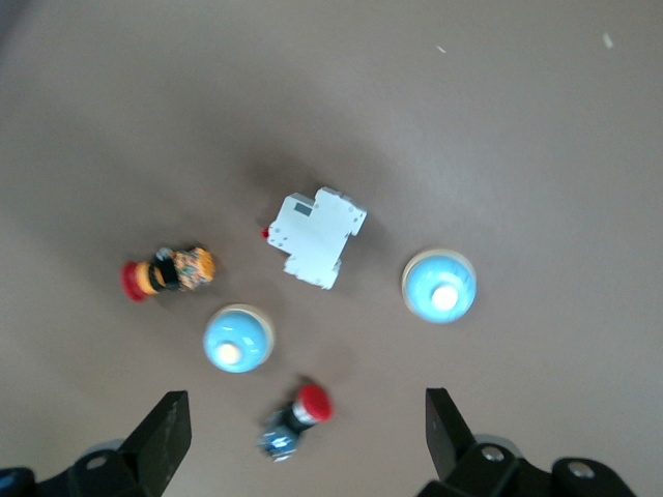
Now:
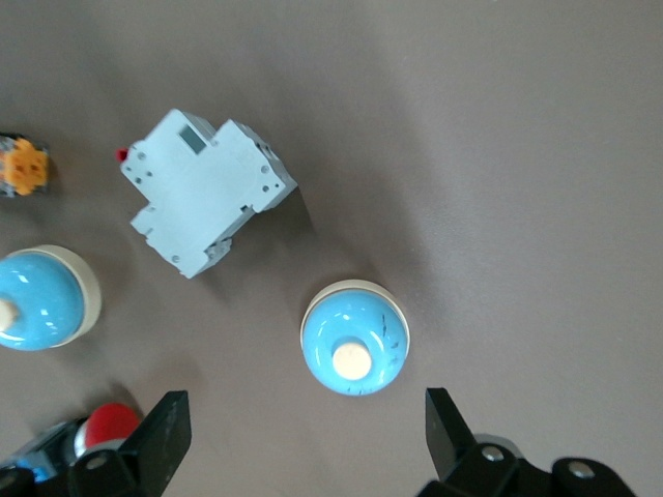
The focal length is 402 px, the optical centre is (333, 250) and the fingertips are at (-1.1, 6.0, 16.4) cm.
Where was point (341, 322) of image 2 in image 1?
[428, 278]
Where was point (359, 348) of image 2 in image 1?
[447, 287]
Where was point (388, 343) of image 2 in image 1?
[462, 278]
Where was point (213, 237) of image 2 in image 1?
[335, 259]
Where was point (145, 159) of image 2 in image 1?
[280, 231]
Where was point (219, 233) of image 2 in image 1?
[338, 256]
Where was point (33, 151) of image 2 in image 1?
[205, 253]
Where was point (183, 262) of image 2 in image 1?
[323, 280]
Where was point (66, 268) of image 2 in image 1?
[248, 314]
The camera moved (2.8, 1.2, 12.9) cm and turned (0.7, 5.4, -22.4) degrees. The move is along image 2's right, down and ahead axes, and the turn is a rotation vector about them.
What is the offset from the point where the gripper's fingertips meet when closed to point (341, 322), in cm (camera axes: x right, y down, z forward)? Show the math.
Match in image 1: (428, 278)
Lens distortion: small
Without the rotation = (428, 278) rotated by (-0.7, -5.4, 22.4) degrees = (371, 309)
Disparity in x = 371 - 341 = 30 px
Pixels from centre = 371 - 333 = 38 px
Depth = (focal length × move right - pixels from centre × move ahead) / disparity = (402 × 2.8 - 38 × 12.9) / 30 = (1125.6 - 490.2) / 30 = 635.4 / 30 = 21.2 cm
Right of the camera = (x - centre x) × depth / focal length = (341 - 333) × 21.2 / 402 = 0.4 cm
Down from the camera = (y - centre y) × depth / focal length = (322 - 250) × 21.2 / 402 = 3.8 cm
Offset = (right, down, depth) - fingertips = (0.4, 3.8, 21.2) - (-1.1, 6.0, 16.4) = (1.5, -2.2, 4.8) cm
Between the fingers? no
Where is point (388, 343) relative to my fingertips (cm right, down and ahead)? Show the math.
Match in image 1: (462, 278)
Lens distortion: small
Without the rotation = (462, 278) rotated by (-0.7, -5.4, 22.4) degrees = (402, 321)
Disparity in y = 321 - 343 = -22 px
Pixels from centre = 321 - 250 = 71 px
Depth = (focal length × move down - pixels from centre × move ahead) / disparity = (402 × 1.2 - 71 × 12.9) / (-22) = (482.4 - 915.9) / (-22) = -433.5 / (-22) = 19.7 cm
Right of the camera = (x - centre x) × depth / focal length = (388 - 333) × 19.7 / 402 = 2.7 cm
Down from the camera = (y - centre y) × depth / focal length = (343 - 250) × 19.7 / 402 = 4.6 cm
Offset = (right, down, depth) - fingertips = (2.7, 4.6, 19.7) - (-1.1, 6.0, 16.4) = (3.8, -1.4, 3.3) cm
Between the fingers? no
